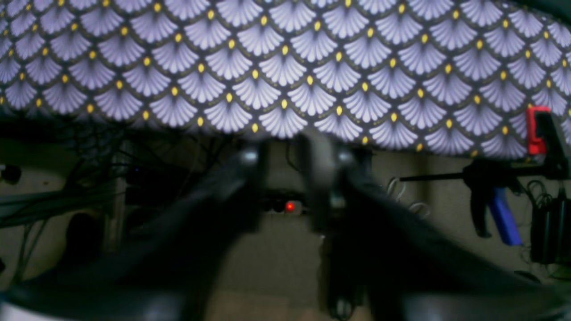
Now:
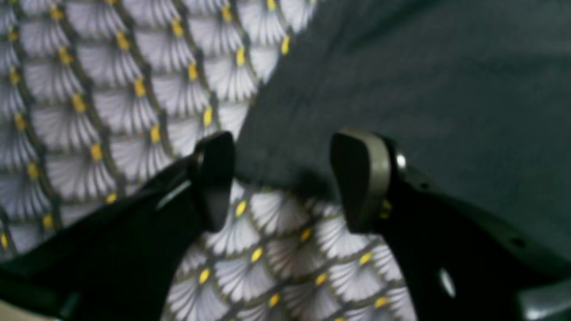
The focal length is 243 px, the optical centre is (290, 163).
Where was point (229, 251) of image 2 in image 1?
[103, 31]
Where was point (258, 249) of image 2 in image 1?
[123, 25]
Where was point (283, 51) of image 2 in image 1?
out of view
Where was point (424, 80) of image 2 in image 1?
out of view
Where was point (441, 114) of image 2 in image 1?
out of view
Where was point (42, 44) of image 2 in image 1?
out of view
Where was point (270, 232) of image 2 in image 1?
[128, 11]
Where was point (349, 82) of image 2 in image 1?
out of view
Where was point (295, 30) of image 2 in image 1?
out of view
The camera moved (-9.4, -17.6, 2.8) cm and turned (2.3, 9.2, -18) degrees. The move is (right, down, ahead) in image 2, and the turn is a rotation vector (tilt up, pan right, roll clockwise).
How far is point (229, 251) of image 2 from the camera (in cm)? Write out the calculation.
In image 1: (103, 31)
Lens distortion: small
Corrected for the turn = (103, 31) rotated by (-2.3, -9.2, 18) degrees = (97, -36)
Shift in y = -36 − 251 = -287 px
Pixels from centre = -36 − 163 = -199 px
Depth = (focal length × move down − pixels from centre × move ahead) ÷ shift = (243 × (-17.6) − (-199) × 2.8) ÷ (-287) = (-4276.8 − (-557.2)) ÷ (-287) = -3719.6 ÷ (-287) = 13.0 cm
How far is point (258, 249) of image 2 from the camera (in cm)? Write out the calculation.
In image 1: (123, 25)
Lens distortion: small
Corrected for the turn = (123, 25) rotated by (-2.3, -9.2, 18) degrees = (122, -32)
Shift in y = -32 − 249 = -281 px
Pixels from centre = -32 − 163 = -195 px
Depth = (focal length × move down − pixels from centre × move ahead) ÷ shift = (243 × (-17.6) − (-195) × 2.8) ÷ (-281) = (-4276.8 − (-546)) ÷ (-281) = -3730.8 ÷ (-281) = 13.3 cm
